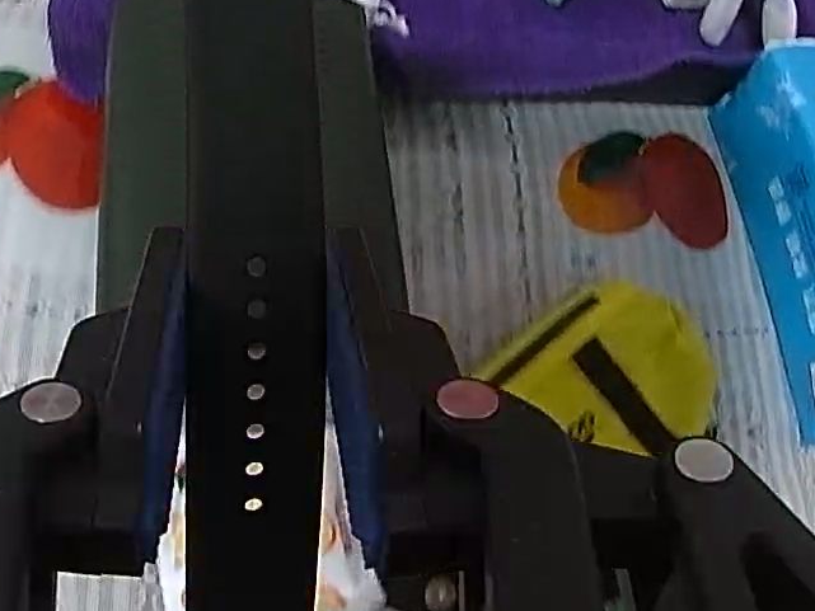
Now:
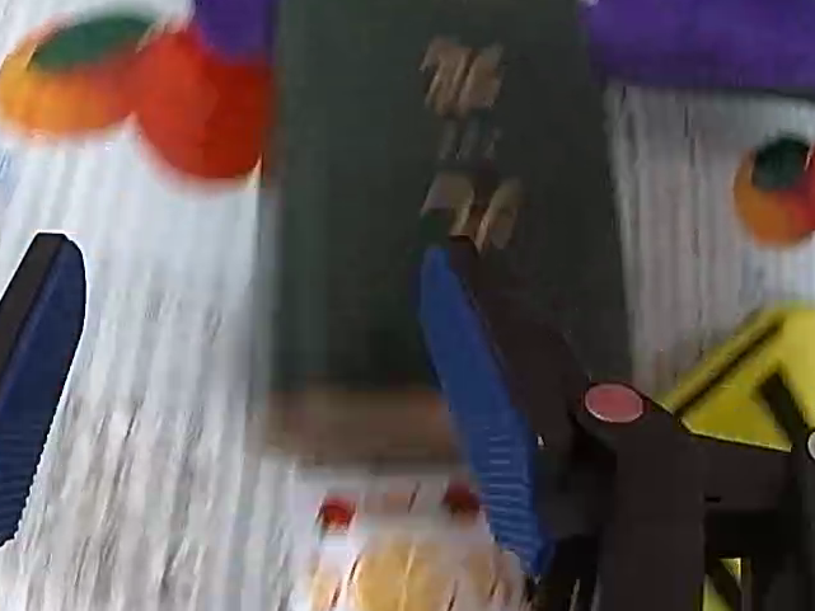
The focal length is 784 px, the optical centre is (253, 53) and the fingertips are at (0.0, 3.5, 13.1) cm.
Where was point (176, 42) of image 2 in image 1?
[45, 92]
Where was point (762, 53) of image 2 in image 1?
[591, 60]
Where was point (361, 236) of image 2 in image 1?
[201, 253]
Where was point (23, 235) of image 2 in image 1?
out of view
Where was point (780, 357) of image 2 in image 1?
[596, 329]
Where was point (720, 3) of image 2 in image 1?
[545, 18]
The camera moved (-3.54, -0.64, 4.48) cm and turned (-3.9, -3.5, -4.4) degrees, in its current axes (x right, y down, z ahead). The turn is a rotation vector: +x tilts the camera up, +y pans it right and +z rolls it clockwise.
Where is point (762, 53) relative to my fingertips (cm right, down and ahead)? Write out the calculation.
In image 1: (591, 60)
Lens distortion: too large to triangulate
Depth ≈ 21.8 cm
Right of the camera ≈ 16.7 cm
Down from the camera ≈ 0.0 cm
Offset = (right, down, depth) - fingertips = (16.7, 0.0, 21.8) - (0.0, 3.5, 13.1) = (16.7, -3.5, 8.7) cm
Is that point where the fingertips would close? no
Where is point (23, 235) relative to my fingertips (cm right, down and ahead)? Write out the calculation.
In image 1: out of view, so can't triangulate
Depth ≈ 20.5 cm
Right of the camera ≈ -6.3 cm
Down from the camera ≈ 5.0 cm
Offset = (right, down, depth) - fingertips = (-6.3, 5.0, 20.5) - (0.0, 3.5, 13.1) = (-6.3, 1.5, 7.4) cm
Is that point where the fingertips would close? no
